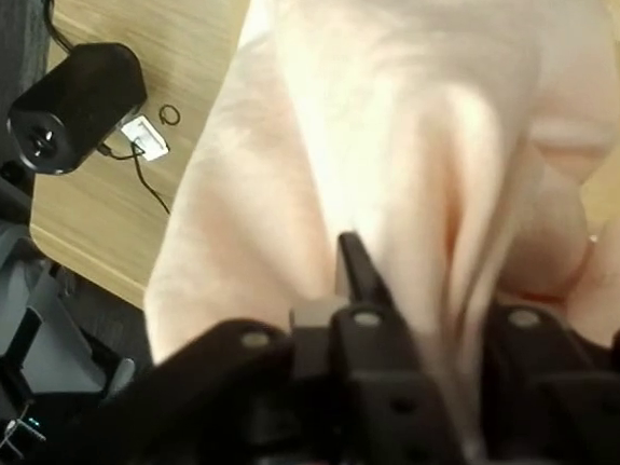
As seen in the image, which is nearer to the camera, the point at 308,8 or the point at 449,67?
the point at 449,67

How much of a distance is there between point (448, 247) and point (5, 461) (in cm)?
300.0

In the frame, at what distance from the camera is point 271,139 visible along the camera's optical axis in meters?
0.191

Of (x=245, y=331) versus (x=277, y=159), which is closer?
(x=245, y=331)

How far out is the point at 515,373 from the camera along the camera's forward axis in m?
0.116

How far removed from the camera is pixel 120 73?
101.0 cm

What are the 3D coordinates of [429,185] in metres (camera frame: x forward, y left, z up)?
(0.156, -0.023, 0.009)

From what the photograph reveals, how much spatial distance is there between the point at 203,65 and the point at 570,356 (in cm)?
91.9

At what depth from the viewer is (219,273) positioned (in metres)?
0.177

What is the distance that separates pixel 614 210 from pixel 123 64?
0.659 metres

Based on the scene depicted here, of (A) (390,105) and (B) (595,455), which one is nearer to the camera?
(B) (595,455)

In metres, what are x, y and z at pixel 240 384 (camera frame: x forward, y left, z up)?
(0.111, 0.010, -0.021)

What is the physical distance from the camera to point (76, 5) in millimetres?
1007

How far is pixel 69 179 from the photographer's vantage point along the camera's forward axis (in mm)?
1245

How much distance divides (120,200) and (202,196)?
1074 mm

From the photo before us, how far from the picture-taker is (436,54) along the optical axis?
170 millimetres

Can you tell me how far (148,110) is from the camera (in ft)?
3.545
